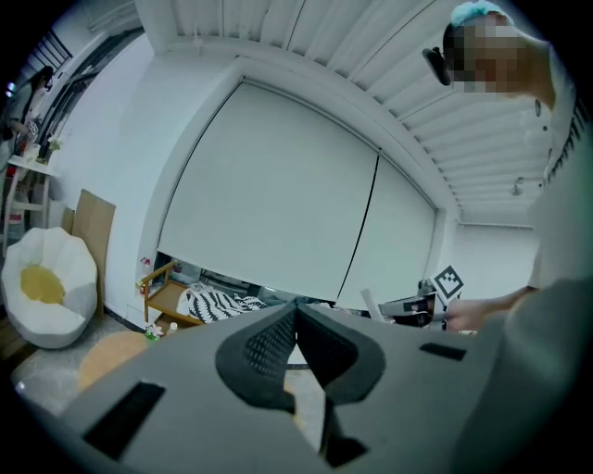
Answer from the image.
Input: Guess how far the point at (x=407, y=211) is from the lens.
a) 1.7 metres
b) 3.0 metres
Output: a
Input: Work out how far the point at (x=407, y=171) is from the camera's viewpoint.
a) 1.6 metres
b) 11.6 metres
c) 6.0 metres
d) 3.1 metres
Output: a
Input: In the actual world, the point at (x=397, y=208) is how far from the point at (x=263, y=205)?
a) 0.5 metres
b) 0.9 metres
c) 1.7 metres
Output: c
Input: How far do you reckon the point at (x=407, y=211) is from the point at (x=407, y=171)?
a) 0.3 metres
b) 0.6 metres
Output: b
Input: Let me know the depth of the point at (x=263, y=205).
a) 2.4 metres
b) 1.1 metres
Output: b
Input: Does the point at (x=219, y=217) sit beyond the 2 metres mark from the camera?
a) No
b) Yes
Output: a
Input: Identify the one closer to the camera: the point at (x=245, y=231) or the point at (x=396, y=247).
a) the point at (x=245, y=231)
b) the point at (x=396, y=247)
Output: a
